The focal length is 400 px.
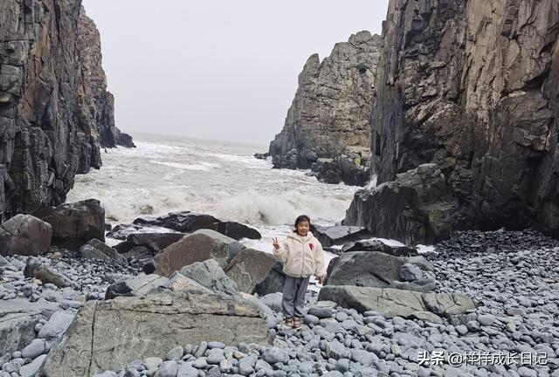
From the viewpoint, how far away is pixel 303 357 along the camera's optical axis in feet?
14.4

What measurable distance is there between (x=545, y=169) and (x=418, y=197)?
4197 millimetres

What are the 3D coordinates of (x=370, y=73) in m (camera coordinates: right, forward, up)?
(14.30, 61.91, 17.99)

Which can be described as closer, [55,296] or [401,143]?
[55,296]

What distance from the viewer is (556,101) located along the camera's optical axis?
43.7 ft

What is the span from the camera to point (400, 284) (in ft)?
26.8

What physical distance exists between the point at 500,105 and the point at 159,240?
13.9 metres

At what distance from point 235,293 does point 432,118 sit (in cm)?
1724

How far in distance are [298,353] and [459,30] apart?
1991cm

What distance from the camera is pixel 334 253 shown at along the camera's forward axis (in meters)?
14.4

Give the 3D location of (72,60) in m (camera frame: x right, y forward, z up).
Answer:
(-14.05, 26.77, 8.66)

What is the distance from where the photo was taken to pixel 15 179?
1600cm

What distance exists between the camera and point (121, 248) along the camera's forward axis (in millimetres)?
13570

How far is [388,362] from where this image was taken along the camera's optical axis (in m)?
4.55

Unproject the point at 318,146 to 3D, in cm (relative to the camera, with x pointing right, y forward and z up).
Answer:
(615, 6259, 671)

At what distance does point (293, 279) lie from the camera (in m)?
5.53

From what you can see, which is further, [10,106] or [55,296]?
[10,106]

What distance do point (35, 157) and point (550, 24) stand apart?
20.9m

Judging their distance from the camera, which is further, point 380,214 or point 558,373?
point 380,214

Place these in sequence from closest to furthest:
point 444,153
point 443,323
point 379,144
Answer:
point 443,323
point 444,153
point 379,144

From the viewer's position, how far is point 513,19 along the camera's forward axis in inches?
609

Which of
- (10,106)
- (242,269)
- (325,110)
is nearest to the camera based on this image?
(242,269)

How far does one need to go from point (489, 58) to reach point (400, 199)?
7.19m
